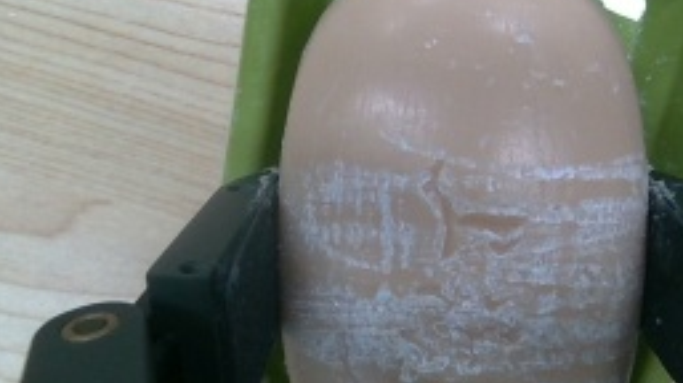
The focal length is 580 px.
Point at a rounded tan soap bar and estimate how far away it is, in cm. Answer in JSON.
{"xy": [463, 158], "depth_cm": 7.2}
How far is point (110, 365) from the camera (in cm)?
5.9
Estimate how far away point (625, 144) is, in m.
0.079
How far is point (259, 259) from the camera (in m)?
0.078
